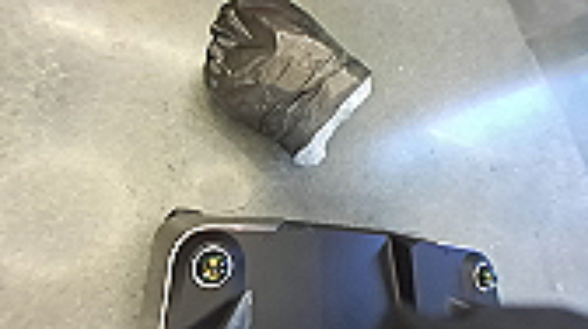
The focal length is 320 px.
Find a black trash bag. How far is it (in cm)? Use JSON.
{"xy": [288, 85], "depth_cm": 60.6}
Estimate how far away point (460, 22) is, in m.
1.258
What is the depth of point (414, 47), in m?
1.130
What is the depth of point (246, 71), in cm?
61.2
